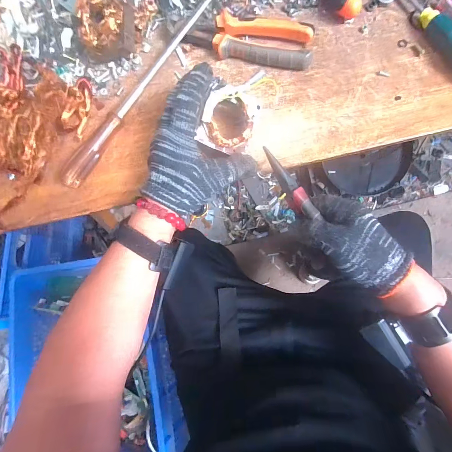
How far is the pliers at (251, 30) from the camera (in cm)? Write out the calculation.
Opposite edges: (183, 38), (311, 56)
True size across the view ≈ 17.3 cm
Size in pixels = √((311 − 183)² + (56 − 38)²) = 129 px
Focal length ≈ 270 px
Depth = focal length × true size ÷ size in pixels = 270 × 17.3 ÷ 129 = 36.2 cm
